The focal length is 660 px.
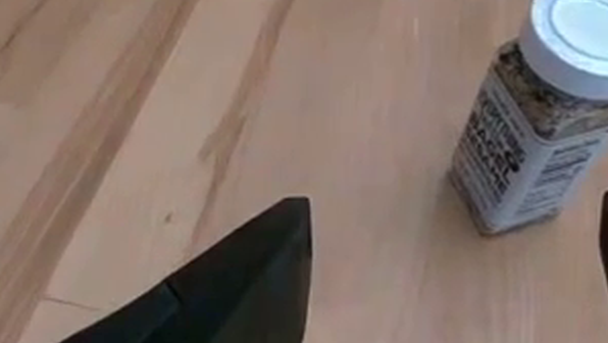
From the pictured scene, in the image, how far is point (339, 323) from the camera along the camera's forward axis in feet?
0.856

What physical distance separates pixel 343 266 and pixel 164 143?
0.320 feet

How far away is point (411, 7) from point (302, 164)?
12.5 centimetres

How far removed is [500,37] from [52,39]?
23.3 centimetres

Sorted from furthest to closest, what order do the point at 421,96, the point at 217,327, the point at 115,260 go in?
the point at 421,96 > the point at 115,260 > the point at 217,327

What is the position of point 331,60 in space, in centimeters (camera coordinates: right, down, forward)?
(1.5, -5.7, 33.6)

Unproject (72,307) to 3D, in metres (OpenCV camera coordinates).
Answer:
(-0.084, 0.049, 0.259)

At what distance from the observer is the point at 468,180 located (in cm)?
28.3

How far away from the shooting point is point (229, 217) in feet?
0.930

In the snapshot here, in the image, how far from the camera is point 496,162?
254 millimetres

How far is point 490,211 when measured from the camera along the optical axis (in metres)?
0.270

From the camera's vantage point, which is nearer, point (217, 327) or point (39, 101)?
point (217, 327)

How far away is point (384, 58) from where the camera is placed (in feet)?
1.115

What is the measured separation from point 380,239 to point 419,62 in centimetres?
10.7

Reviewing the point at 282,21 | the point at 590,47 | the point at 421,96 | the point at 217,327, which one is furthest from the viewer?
the point at 282,21

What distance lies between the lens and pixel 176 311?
71 millimetres

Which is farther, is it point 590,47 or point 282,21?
point 282,21

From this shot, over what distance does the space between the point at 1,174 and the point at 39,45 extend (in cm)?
7.3

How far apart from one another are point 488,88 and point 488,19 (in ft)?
0.437

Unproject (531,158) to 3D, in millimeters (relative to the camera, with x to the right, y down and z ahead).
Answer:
(83, -5, 233)

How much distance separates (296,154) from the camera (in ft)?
0.994

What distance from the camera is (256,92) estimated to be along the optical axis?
32.1cm
